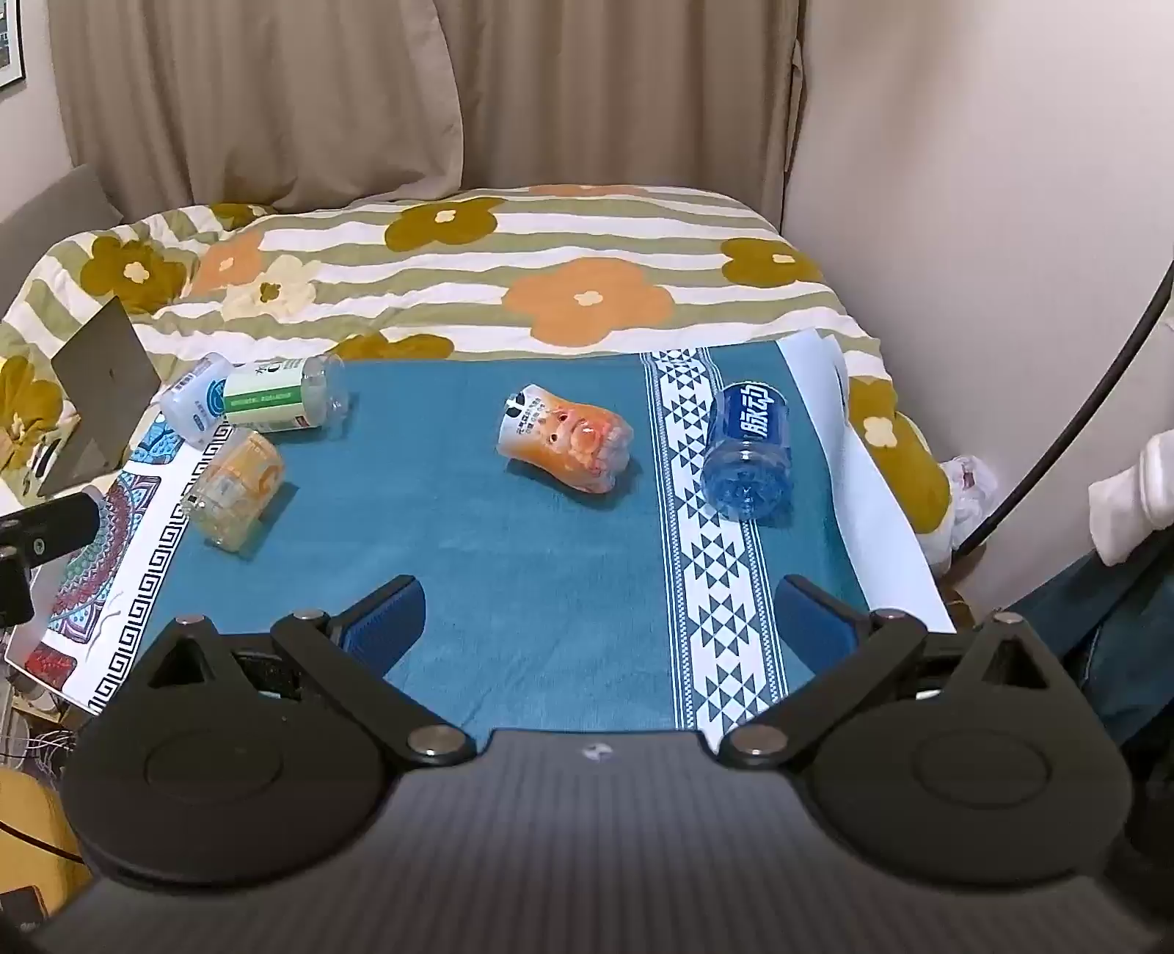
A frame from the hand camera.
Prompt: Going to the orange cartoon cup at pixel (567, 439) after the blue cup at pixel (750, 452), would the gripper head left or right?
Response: Left.

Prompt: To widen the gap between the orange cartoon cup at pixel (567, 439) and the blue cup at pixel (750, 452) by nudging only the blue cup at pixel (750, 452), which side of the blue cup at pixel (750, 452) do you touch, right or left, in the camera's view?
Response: Left.

